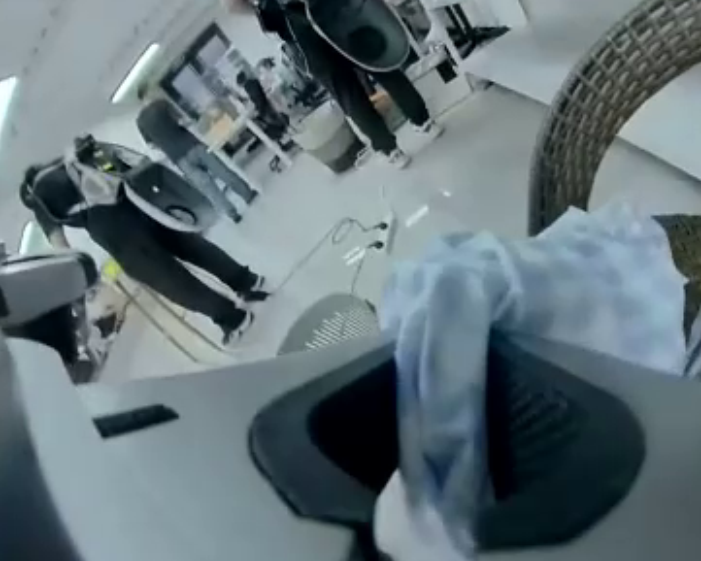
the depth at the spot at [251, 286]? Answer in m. Roughly 1.950 meters from the viewpoint.
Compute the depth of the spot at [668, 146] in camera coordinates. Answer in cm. Somewhere near 35.2 centimeters.
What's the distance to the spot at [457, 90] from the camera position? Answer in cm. 144.1 centimeters.
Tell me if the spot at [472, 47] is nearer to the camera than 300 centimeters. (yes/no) yes
